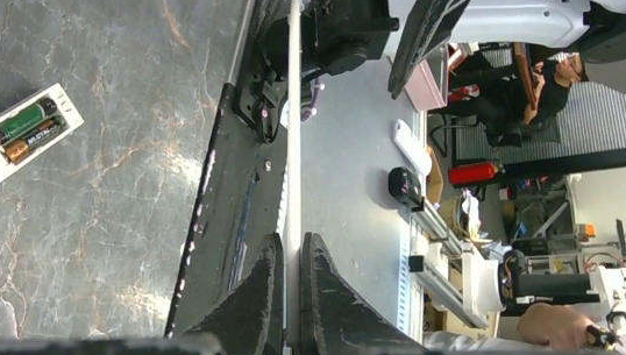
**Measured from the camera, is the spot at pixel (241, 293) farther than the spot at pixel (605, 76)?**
no

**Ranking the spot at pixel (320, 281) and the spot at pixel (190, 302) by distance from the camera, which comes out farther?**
spot at pixel (190, 302)

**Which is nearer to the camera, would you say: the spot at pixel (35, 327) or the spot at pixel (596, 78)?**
spot at pixel (35, 327)

